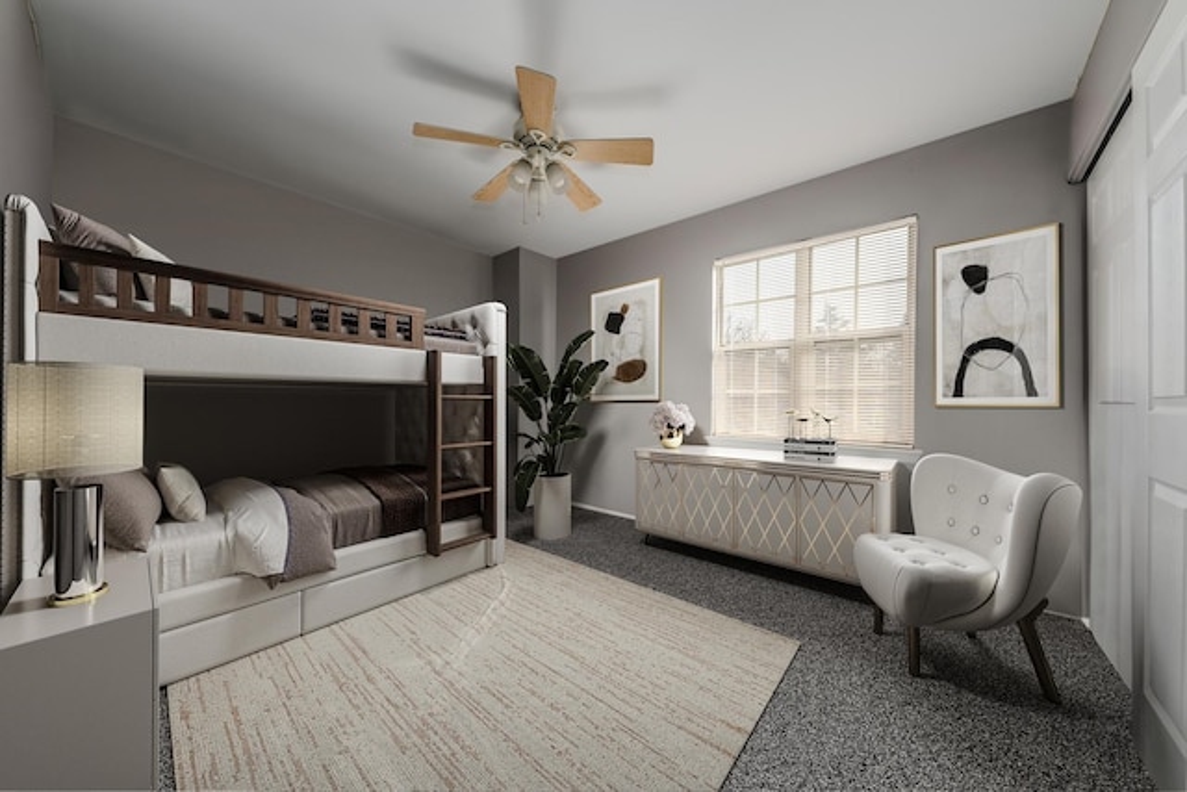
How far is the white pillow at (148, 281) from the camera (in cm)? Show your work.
Endpoints: (127, 236), (188, 316)
Real size ≈ 43.5 cm
Apparent size = √((188 − 127)² + (316 − 236)²) = 101 px
Focal length ≈ 420 px
Distance = focal length × real size ÷ apparent size = 420 × 43.5 ÷ 101 = 180.9 cm
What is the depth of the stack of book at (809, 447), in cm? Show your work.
Endpoints: (782, 448), (837, 450)
Real size ≈ 34.6 cm
Apparent size = √((837 − 782)² + (450 − 448)²) = 55 px
Distance = focal length × real size ÷ apparent size = 420 × 34.6 ÷ 55 = 264.2 cm
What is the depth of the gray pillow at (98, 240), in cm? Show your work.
Endpoints: (72, 209), (72, 290)
Real size ≈ 31.2 cm
Apparent size = 290 − 209 = 81 px
Distance = focal length × real size ÷ apparent size = 420 × 31.2 ÷ 81 = 161.8 cm
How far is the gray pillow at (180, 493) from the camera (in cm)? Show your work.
Endpoints: (170, 464), (192, 522)
Real size ≈ 27.2 cm
Apparent size = √((192 − 170)² + (522 − 464)²) = 62 px
Distance = focal length × real size ÷ apparent size = 420 × 27.2 ÷ 62 = 184.3 cm
